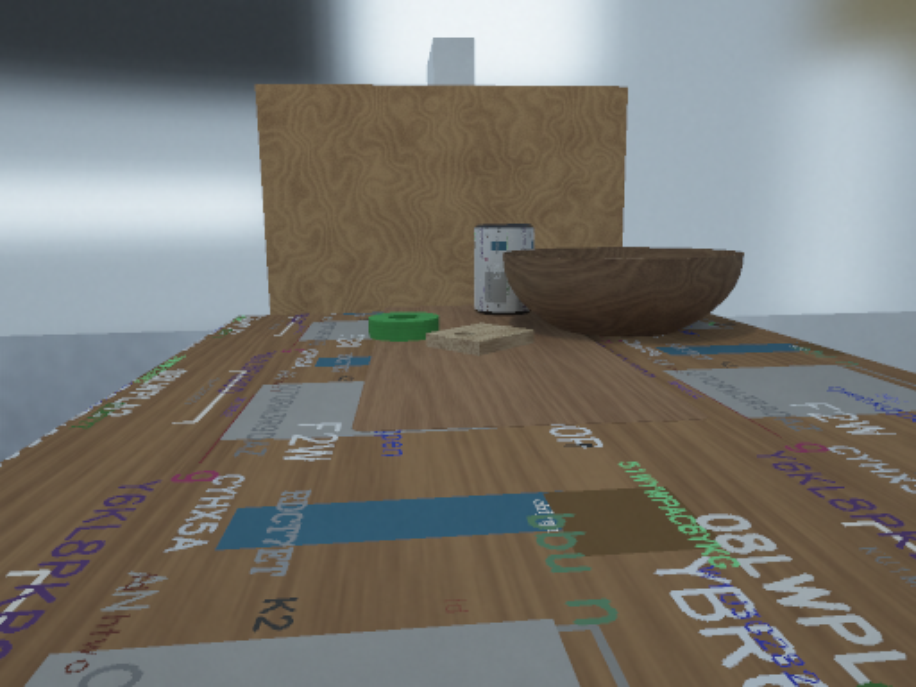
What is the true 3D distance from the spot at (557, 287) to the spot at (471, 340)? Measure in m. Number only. 0.106
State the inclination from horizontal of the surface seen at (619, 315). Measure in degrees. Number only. 45
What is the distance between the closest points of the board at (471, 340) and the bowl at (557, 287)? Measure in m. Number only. 0.034
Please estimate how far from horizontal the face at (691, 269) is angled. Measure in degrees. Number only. 84
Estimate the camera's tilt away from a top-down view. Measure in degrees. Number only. 79
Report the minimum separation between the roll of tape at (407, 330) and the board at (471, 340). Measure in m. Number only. 0.026
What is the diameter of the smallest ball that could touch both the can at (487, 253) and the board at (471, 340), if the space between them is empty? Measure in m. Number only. 0.134
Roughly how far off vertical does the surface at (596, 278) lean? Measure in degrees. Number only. 11
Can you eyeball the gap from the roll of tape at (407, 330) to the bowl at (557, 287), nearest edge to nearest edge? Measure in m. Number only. 0.083
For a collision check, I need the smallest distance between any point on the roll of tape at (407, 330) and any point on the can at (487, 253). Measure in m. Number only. 0.125
